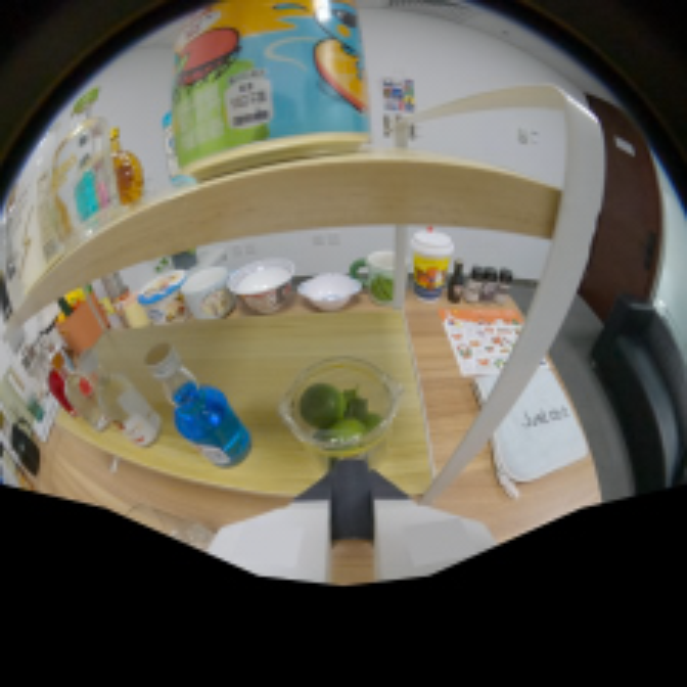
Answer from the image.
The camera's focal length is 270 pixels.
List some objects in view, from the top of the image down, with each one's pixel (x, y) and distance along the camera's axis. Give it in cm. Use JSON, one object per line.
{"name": "colorful snack canister", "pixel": [430, 249], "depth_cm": 47.8}
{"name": "green and white mug", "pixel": [375, 271], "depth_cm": 52.0}
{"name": "small black bottle", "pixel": [489, 283], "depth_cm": 52.2}
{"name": "small black bottle", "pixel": [455, 286], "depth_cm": 53.9}
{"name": "small black bottle", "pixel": [504, 286], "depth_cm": 52.5}
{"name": "small black bottle", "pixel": [473, 286], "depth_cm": 53.1}
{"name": "white enamel bowl", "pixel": [326, 289], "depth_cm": 56.7}
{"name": "colorful snack canister", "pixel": [164, 302], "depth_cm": 50.6}
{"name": "blue bottle", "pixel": [203, 415], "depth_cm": 13.5}
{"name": "white pouch", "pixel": [541, 433], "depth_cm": 29.3}

